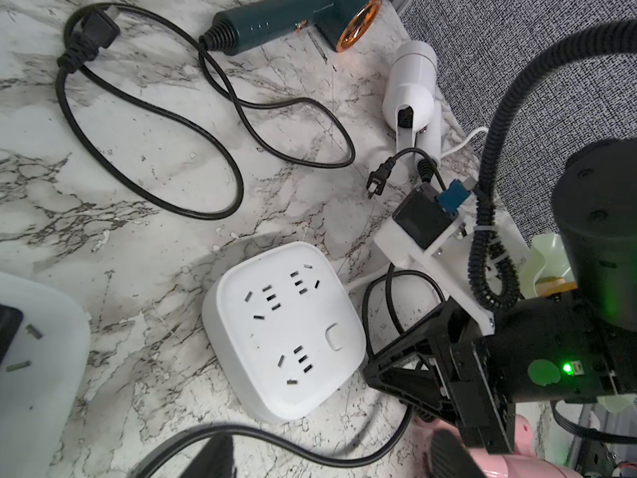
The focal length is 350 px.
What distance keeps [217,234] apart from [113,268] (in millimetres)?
69

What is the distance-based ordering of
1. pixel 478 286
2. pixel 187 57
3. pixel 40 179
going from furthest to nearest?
pixel 187 57 → pixel 40 179 → pixel 478 286

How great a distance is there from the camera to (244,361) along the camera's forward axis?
19.3 cm

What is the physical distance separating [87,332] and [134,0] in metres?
0.262

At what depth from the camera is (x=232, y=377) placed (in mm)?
203

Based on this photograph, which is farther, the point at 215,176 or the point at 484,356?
the point at 215,176

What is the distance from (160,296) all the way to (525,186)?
62.6cm

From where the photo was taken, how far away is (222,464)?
8.1 cm

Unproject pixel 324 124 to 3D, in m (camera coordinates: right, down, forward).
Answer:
(0.007, -0.114, 0.377)

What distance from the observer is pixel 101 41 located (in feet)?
0.791

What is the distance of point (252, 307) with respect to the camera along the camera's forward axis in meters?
0.210

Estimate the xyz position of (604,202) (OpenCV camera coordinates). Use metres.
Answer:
(0.101, -0.012, 0.121)

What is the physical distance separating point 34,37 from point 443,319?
0.991 feet

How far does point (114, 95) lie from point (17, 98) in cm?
5.3

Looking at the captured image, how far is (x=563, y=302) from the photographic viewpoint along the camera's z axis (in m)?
0.174

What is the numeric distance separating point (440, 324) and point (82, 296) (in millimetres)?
194

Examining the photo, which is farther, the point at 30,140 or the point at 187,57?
the point at 187,57

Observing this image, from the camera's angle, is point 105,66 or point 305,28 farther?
point 305,28

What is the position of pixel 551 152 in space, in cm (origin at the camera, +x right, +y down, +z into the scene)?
(38.9, -13.4, 57.8)

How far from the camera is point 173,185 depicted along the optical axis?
245 mm

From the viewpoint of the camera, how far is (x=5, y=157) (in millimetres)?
193

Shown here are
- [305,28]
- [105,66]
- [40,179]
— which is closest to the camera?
[40,179]

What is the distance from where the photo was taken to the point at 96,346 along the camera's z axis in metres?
0.182
